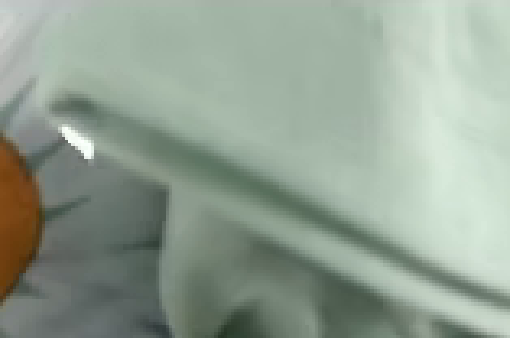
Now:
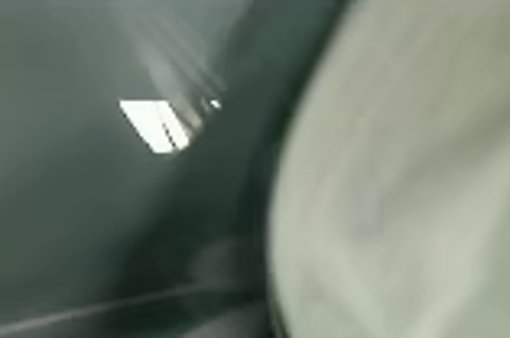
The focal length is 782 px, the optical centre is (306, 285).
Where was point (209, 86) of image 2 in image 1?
out of view
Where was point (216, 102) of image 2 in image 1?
out of view
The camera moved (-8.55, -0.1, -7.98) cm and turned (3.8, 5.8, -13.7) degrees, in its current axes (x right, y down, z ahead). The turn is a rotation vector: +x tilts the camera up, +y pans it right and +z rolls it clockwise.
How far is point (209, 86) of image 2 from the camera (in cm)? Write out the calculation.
In image 1: out of view, so can't triangulate
Estimated depth: about 10.6 cm
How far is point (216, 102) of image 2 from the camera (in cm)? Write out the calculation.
In image 1: out of view, so can't triangulate
Estimated depth: about 10.9 cm
